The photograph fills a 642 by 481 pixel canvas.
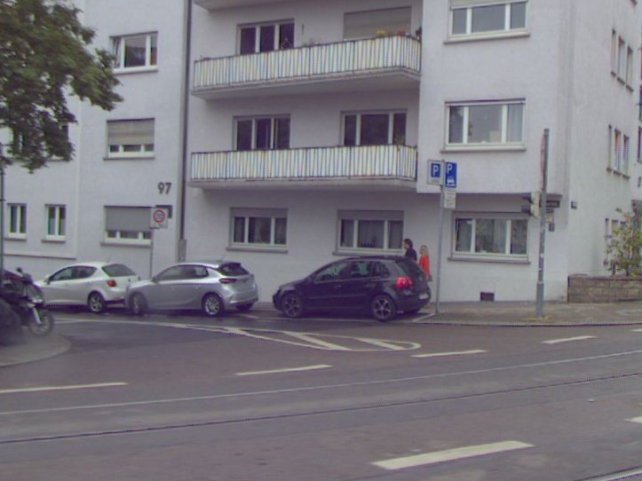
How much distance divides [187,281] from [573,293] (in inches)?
401

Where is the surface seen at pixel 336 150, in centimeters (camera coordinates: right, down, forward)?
(40, -239, 2425)

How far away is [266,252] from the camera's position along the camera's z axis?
88.7ft

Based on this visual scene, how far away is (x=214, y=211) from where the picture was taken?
28.0 m

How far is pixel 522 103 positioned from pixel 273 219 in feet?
28.9

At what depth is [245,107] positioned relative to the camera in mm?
27693

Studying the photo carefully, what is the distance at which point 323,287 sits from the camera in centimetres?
2204

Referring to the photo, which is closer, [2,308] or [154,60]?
[2,308]

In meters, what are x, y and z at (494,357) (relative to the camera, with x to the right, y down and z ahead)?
(2.37, 1.55, 12.11)

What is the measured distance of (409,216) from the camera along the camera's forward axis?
24.8 metres

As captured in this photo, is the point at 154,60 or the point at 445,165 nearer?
the point at 445,165

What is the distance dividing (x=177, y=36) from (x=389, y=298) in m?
12.5

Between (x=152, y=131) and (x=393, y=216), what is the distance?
8.85 meters

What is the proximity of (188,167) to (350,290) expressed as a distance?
8.63m

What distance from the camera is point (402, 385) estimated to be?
31.1 ft

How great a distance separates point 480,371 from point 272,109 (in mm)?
17617

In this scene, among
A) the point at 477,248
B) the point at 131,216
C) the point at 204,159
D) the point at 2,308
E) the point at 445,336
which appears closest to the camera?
the point at 445,336

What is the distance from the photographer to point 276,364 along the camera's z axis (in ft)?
36.6

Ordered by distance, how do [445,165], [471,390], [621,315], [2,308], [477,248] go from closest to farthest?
[471,390] → [2,308] → [621,315] → [445,165] → [477,248]

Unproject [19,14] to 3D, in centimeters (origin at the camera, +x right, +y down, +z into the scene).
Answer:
(-584, -421, 1675)

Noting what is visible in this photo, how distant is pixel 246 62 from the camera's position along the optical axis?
86.1 feet

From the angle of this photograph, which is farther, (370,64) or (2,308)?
(370,64)

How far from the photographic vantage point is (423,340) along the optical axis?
14.3 m
